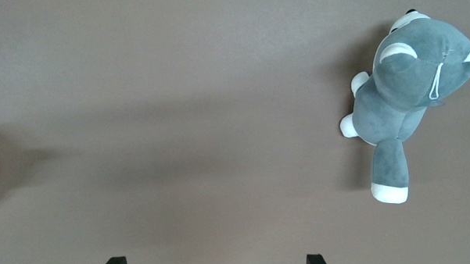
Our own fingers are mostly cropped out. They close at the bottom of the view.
Operator: Lateral shift needed to align the end effector with the toy near (425, 58)? [inches] Tell me briefly.
Robot: Estimate: 9.4 inches to the right.
Operator: Point the gripper at the toy near (425, 58): going by the camera picture, up or down? Answer in a sentence.
Robot: It has to go up to point at the toy near (425, 58).
Operator: how far forward along the gripper's pointing direction is the toy near (425, 58) relative to the finger tips
[inches] Tell me briefly.
Robot: 8.3 inches ahead.
